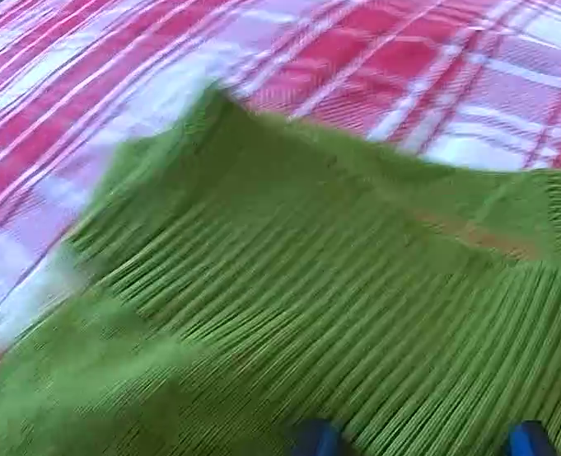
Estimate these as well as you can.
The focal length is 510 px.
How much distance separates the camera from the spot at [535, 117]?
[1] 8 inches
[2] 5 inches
[1]

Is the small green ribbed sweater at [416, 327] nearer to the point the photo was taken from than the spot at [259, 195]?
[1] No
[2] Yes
[2]

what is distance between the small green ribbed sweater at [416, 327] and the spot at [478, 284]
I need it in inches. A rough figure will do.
1 inch

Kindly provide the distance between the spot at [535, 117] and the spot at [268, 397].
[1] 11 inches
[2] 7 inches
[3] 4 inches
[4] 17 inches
[2]

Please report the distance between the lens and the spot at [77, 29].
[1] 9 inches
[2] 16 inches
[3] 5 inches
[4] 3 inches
[2]

